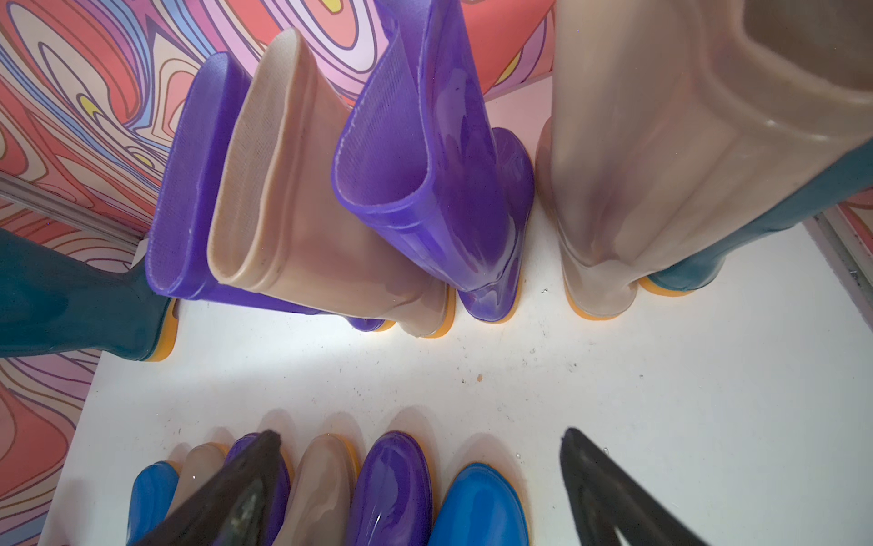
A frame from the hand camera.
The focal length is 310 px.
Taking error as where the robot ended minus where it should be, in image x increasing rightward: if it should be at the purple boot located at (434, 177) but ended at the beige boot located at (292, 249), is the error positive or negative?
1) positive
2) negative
2
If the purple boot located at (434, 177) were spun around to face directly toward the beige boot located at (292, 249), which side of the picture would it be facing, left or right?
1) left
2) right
1
